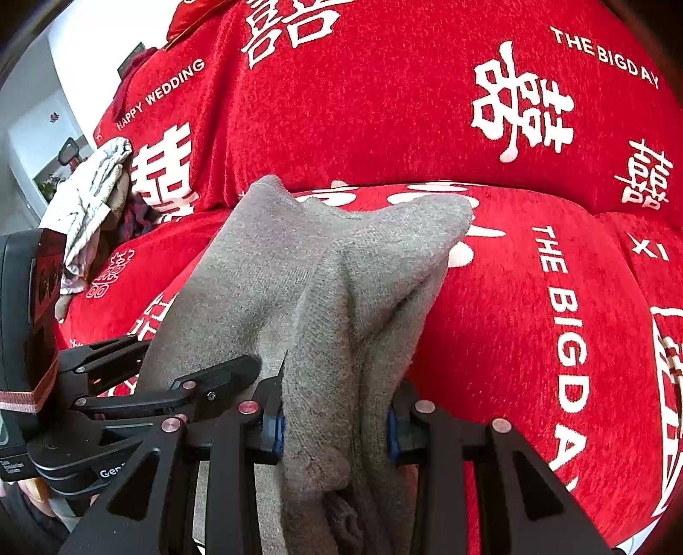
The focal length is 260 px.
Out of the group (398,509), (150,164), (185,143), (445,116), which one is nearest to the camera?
(398,509)

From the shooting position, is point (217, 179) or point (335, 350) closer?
point (335, 350)

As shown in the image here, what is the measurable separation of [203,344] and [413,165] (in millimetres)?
400

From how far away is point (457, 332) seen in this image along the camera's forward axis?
0.193m

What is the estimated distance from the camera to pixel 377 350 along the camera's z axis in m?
0.097

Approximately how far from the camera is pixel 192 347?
14.4 centimetres

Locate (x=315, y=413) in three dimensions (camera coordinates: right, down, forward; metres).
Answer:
(-0.006, 0.039, 0.077)

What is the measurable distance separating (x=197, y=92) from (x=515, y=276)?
72.7cm

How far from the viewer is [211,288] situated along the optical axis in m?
0.168

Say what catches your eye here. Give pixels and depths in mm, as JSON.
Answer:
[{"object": "red sofa cover", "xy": [534, 320], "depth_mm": 177}, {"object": "grey knit garment", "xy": [299, 278], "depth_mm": 165}]

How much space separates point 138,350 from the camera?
138 mm

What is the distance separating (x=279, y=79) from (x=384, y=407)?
20.18 inches

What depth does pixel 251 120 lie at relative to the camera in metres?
0.419

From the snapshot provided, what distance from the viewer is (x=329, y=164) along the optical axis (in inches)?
16.99

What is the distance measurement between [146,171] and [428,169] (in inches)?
30.86

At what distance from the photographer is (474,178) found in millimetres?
367

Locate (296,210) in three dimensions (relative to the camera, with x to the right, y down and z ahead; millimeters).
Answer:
(-33, -71, 222)
